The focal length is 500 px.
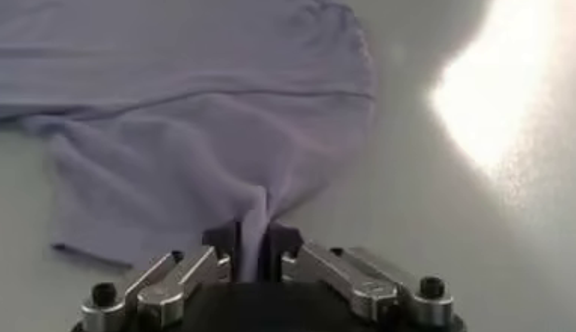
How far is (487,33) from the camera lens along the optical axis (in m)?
0.417

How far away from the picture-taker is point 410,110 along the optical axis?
12.94 inches

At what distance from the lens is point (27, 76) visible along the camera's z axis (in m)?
0.326

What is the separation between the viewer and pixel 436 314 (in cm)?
15.8

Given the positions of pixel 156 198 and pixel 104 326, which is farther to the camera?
pixel 156 198

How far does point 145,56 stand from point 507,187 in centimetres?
25.1

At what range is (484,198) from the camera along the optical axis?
0.274m

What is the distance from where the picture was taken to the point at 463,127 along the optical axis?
32.0 centimetres

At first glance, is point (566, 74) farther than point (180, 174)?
Yes

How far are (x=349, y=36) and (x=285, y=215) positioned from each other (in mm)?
189

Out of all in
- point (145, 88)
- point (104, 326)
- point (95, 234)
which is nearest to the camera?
point (104, 326)

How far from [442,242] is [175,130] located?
152 millimetres

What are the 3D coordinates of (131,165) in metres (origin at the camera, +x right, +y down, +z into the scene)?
(-0.084, 0.000, 0.264)

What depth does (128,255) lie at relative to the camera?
241 millimetres

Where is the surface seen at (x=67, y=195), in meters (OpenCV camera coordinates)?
(-0.113, 0.015, 0.247)

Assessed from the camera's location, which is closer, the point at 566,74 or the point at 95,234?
the point at 95,234

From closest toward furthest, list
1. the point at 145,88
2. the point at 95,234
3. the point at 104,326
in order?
the point at 104,326, the point at 95,234, the point at 145,88

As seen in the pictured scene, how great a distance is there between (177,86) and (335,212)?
142mm

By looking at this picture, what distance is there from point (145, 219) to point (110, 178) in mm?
33

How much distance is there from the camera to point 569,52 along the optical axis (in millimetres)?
402

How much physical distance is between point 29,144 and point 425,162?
0.229m

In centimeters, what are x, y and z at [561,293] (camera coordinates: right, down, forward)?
(11.8, 5.5, 23.3)

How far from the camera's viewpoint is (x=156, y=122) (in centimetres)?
28.7
